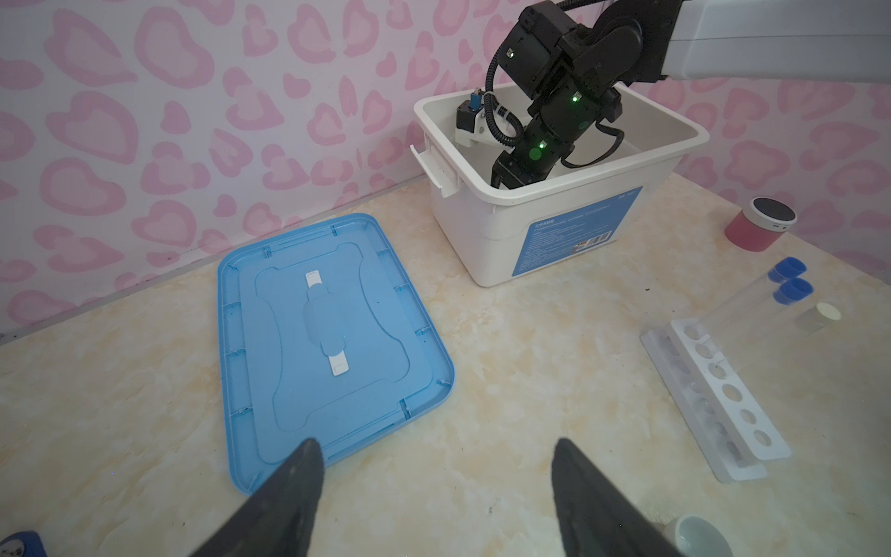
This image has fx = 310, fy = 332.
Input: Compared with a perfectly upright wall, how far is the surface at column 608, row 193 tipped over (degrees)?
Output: about 5°
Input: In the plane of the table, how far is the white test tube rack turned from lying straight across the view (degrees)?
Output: about 79°
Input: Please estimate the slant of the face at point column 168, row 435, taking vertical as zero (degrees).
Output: about 90°
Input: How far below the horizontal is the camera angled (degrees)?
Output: about 50°
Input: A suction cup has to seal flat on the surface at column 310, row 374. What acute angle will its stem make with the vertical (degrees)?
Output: about 0°
